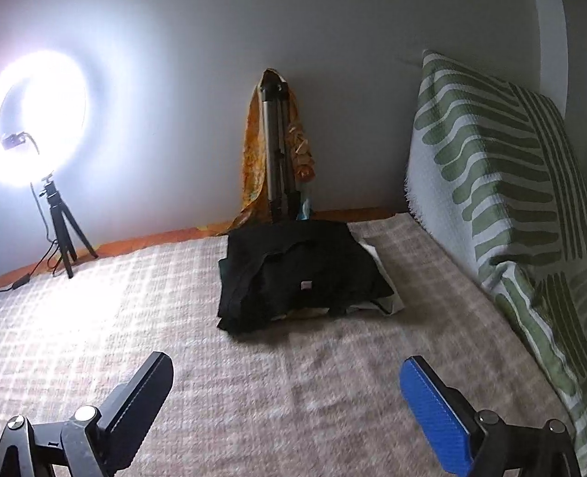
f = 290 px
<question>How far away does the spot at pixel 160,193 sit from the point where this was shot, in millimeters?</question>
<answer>573 millimeters</answer>
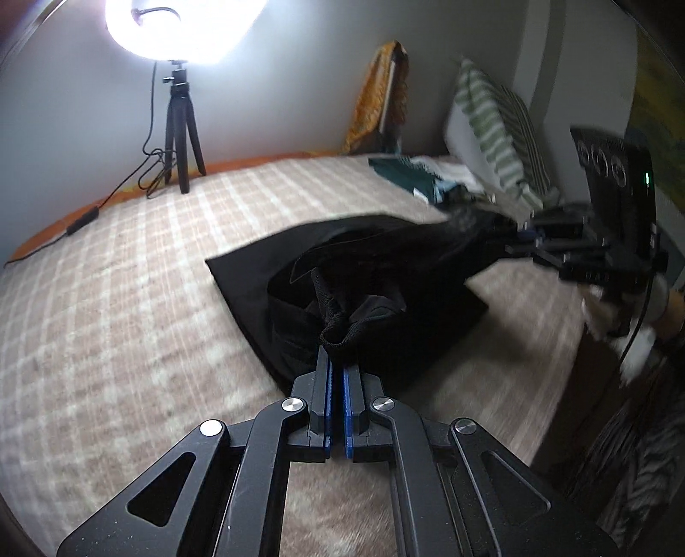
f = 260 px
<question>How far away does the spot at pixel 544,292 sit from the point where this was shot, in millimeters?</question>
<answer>296 millimeters</answer>
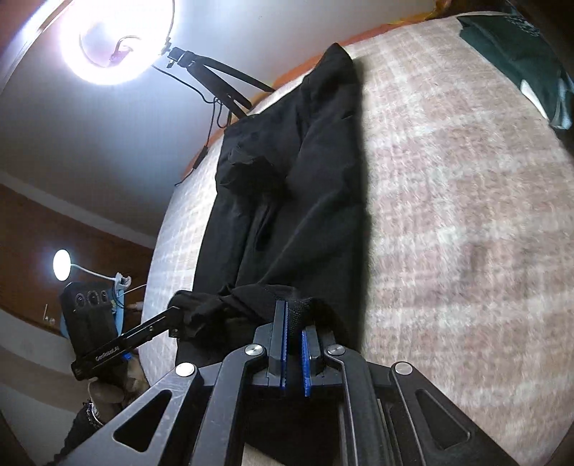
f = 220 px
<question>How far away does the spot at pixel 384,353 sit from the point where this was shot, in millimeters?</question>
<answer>99 millimeters</answer>
